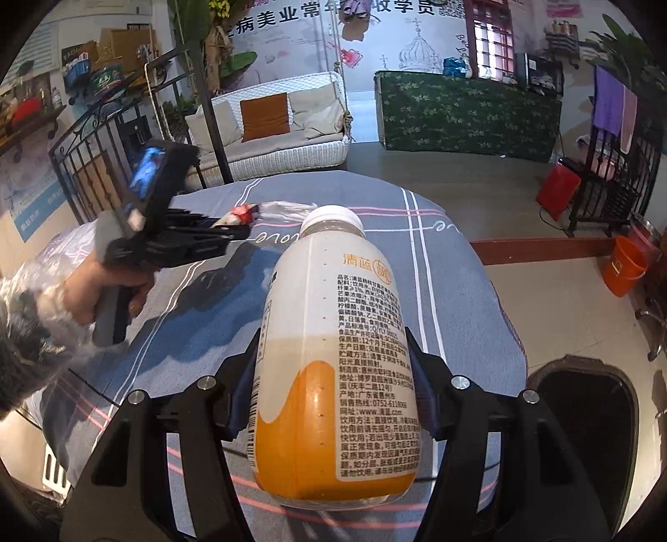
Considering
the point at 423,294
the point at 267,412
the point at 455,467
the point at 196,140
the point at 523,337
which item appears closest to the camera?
the point at 455,467

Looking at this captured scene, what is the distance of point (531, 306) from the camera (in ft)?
2.945

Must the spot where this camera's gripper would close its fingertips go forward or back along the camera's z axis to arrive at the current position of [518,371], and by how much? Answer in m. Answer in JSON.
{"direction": "forward", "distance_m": 0.039}

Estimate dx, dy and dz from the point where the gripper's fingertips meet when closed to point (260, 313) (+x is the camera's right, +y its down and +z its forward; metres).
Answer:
(-0.082, 0.010, 0.134)

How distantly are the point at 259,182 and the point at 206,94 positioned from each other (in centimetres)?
52.9

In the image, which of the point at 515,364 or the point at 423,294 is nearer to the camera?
the point at 515,364

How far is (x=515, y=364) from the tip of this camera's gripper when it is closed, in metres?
0.167

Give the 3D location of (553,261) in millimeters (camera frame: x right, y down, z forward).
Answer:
(1230, -51, 1064)

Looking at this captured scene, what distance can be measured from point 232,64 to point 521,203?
8.853 feet

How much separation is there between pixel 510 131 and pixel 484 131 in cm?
30.1

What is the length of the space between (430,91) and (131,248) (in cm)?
229.7

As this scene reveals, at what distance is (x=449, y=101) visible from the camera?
1.670m

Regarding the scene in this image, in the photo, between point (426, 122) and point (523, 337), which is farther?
point (426, 122)

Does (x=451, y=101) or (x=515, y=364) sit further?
(x=451, y=101)

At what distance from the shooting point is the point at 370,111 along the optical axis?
2178mm

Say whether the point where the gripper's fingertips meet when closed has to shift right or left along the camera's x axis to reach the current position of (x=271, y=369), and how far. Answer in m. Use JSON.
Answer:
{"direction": "left", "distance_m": 0.023}

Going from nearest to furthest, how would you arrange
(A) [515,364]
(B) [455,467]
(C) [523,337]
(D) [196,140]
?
(B) [455,467] < (A) [515,364] < (C) [523,337] < (D) [196,140]

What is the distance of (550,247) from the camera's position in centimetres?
102.4

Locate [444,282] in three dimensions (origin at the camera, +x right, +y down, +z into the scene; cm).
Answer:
(11.7, 1.3, 26.0)

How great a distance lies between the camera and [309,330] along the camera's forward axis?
84mm

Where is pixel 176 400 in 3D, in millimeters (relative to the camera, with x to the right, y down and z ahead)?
(-56, 46, 68)

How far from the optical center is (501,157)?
1.871 metres

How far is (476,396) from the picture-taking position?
2.61 inches

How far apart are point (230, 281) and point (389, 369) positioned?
0.272 metres

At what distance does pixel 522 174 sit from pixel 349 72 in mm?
1811

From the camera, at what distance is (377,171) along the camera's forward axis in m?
1.731

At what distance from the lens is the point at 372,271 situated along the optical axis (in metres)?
0.110
